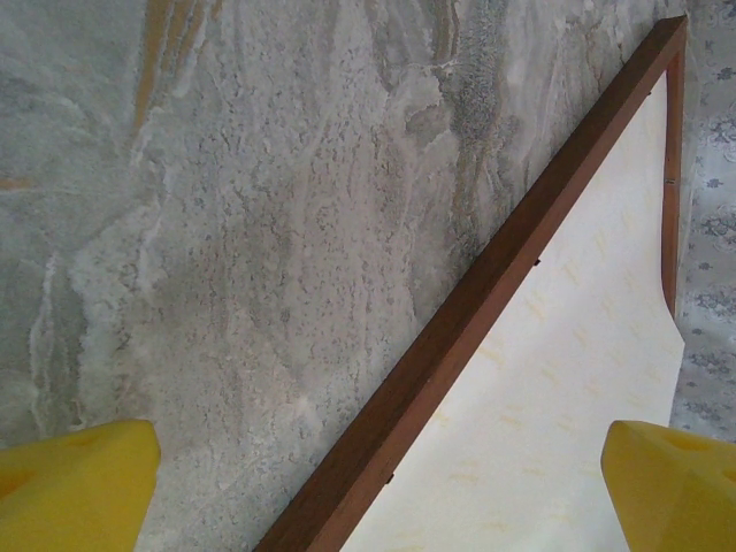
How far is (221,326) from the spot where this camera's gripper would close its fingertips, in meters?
0.049

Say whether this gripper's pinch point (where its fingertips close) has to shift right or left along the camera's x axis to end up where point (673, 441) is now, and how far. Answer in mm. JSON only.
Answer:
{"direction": "right", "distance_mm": 51}

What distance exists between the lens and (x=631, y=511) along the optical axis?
3.30 inches

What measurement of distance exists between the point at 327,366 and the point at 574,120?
18.5 cm

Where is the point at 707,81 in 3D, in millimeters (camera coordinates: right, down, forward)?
(313, -183, 417)

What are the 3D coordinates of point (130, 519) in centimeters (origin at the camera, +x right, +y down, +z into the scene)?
(-4.6, 4.6, 8.5)

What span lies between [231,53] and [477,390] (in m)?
0.170

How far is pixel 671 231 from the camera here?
1.256 feet

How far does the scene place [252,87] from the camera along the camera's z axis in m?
0.105

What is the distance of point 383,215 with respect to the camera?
0.146 metres

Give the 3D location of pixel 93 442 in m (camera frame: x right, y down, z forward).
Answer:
(-0.049, 0.029, 0.078)

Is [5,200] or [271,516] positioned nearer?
[5,200]

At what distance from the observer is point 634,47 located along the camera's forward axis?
27.2 centimetres

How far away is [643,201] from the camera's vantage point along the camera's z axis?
0.331 metres

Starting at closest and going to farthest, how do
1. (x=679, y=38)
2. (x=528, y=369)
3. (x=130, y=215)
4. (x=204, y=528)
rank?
(x=130, y=215) → (x=204, y=528) → (x=528, y=369) → (x=679, y=38)

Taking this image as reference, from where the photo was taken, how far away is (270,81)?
0.356 ft

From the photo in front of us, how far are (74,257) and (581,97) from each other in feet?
0.786

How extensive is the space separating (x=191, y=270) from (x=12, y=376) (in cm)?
3.8

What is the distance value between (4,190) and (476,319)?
144 millimetres

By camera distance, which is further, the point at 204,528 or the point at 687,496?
the point at 204,528

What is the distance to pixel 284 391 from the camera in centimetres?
13.1

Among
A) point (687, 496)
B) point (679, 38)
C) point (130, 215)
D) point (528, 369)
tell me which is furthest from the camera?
point (679, 38)

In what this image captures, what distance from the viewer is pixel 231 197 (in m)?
0.107

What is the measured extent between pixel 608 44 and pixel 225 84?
9.18 inches

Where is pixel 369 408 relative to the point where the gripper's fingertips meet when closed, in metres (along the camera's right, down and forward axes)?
(-0.003, 0.011, 0.064)

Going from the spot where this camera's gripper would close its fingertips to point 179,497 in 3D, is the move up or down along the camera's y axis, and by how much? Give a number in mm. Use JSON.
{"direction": "down", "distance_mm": 21}

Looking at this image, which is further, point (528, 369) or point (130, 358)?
point (528, 369)
